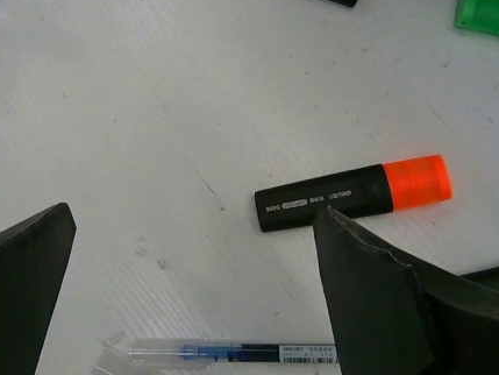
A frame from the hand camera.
> Need depth of the orange cap from the camera. (in centimetres) Just the number.
24.4
> Width across the orange cap, please. (in centimetres) Just the number.
3.1
